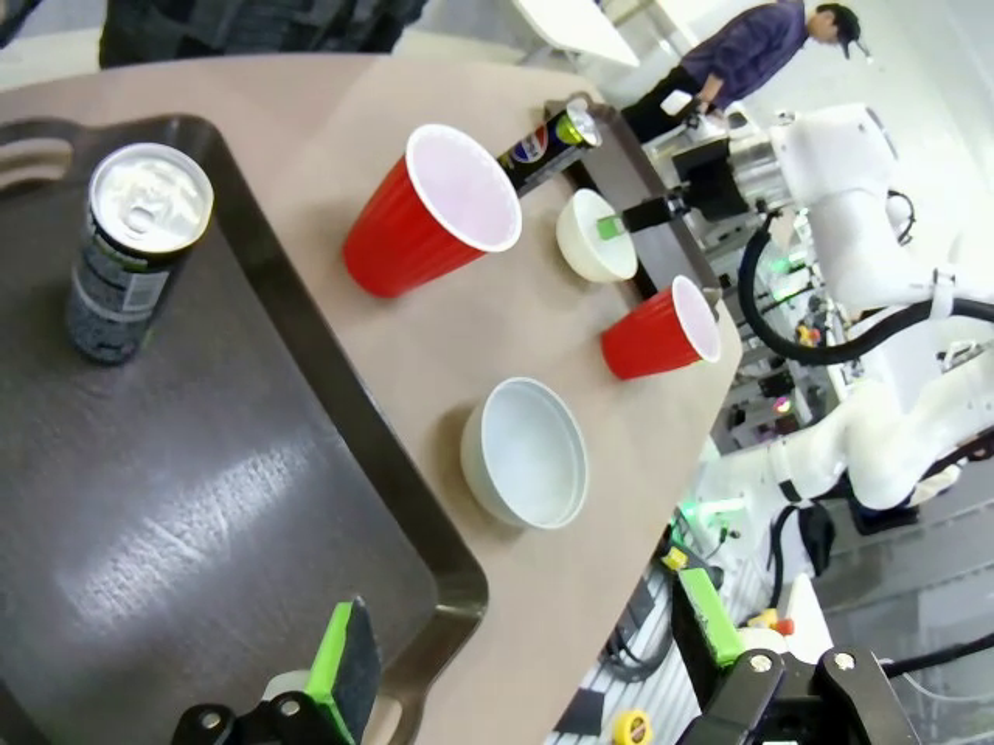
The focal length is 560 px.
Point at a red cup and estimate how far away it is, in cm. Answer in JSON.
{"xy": [420, 225], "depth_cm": 32.8}
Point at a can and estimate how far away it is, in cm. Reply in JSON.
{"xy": [149, 197], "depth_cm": 17.4}
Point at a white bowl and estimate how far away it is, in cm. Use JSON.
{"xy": [522, 450], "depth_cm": 45.6}
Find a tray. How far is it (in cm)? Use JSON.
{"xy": [205, 489], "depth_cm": 26.2}
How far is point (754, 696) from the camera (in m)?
0.074
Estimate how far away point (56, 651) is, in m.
0.176
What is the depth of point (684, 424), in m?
0.705
